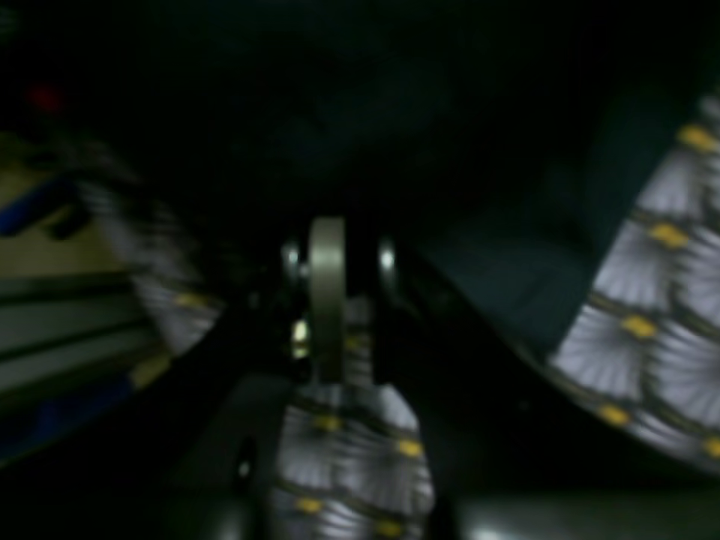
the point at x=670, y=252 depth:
0.118 metres.
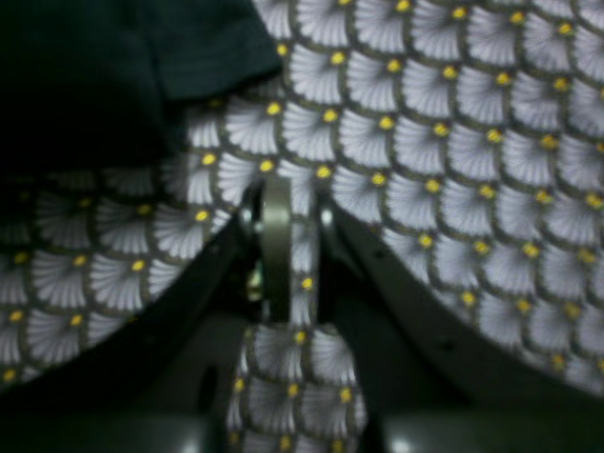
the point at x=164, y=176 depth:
0.160 metres.
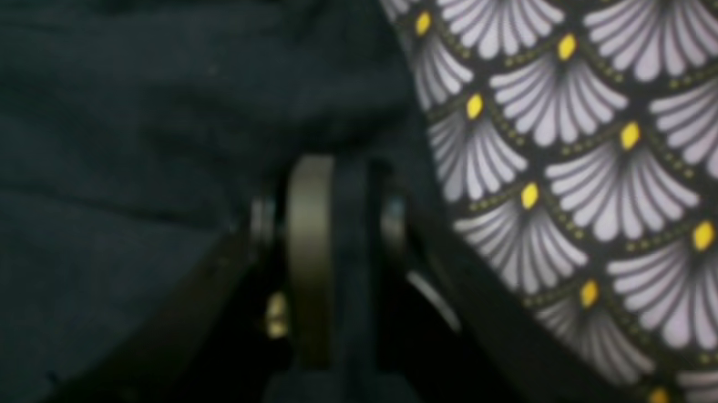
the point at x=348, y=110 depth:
0.142 metres.
